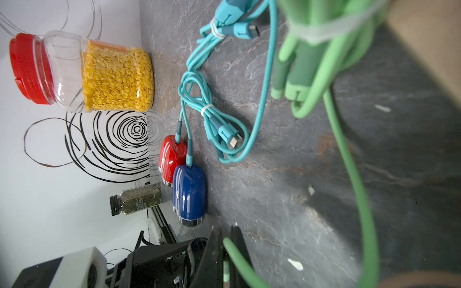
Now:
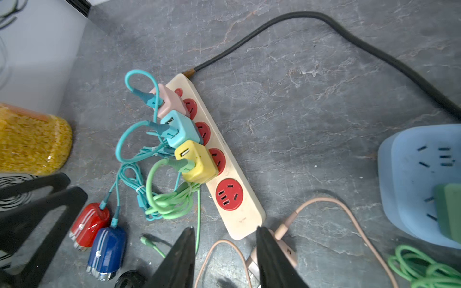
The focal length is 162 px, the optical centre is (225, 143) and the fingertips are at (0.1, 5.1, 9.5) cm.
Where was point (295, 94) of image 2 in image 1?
out of view
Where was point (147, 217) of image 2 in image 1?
[221, 157]
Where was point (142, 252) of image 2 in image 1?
[224, 204]
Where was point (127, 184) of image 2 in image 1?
[192, 105]
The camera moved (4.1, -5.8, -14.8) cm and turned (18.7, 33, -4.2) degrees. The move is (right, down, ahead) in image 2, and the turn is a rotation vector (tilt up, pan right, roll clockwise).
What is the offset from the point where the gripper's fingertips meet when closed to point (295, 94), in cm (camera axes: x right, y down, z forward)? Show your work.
Match in image 1: out of view, so can't triangulate
Depth by eye ≈ 22.7 cm
Right of the camera ≈ 9.9 cm
Down from the camera ≈ -6.4 cm
From the fingertips = (right, down, depth) - fingertips = (9.9, -6.4, 22.7) - (0.1, 5.1, 9.5) = (9.8, -11.5, 13.2) cm
If I closed now, would that point be between the fingertips? no
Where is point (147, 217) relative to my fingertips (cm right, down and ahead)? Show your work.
Match in image 1: (221, 157)
Lens distortion: small
Corrected for the turn = (221, 157) rotated by (-18.7, -33, 4.2) degrees = (103, 221)
Shift in x = 103 - 147 = -44 px
Pixels from centre = 103 - 225 = -122 px
Depth = (focal length × move right - pixels from centre × move ahead) / shift = (162 × 4.1 - (-122) × (-14.8)) / (-44) = (664.2 - 1805.6) / (-44) = -1141.4 / (-44) = 25.9 cm
Right of the camera ≈ -12.4 cm
Down from the camera ≈ 11.1 cm
From the fingertips = (right, down, depth) - fingertips = (-12.4, 11.1, 25.9) - (0.1, 5.1, 9.5) = (-12.5, 6.0, 16.4) cm
If I closed now, would that point be between the fingertips? no
